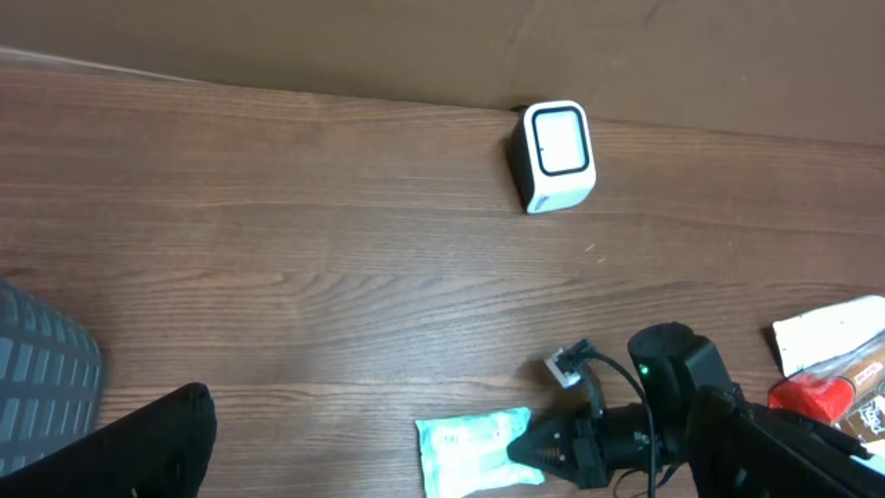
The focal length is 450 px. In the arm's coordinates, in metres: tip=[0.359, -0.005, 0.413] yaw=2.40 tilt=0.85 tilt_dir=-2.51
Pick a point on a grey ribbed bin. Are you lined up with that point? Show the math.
Grey ribbed bin: pixel (50, 354)
Spot straight below the gripper: (356, 420)
Gap right in the picture ≈ -0.241 m
Gap up in the picture ≈ 0.042 m
Picture right, in the arm's axes = (cos(yaw), sin(yaw)) = (cos(2.40), sin(2.40)) = (-0.737, 0.675)
Picture up, in the arm's axes = (-sin(yaw), cos(yaw)) = (-0.675, -0.737)
Move = gap right * picture right + gap up * picture up = -0.241 * (-0.737, 0.675) + 0.042 * (-0.675, -0.737) = (0.149, -0.194) m
Goal = tip + move = (0.359, -0.005) + (0.149, -0.194) = (0.508, -0.199) m
Distance to move = sqrt(0.149^2 + (-0.194)^2) = 0.245 m
Lined up (within 0.02 m)? 0.245 >= 0.02, so no
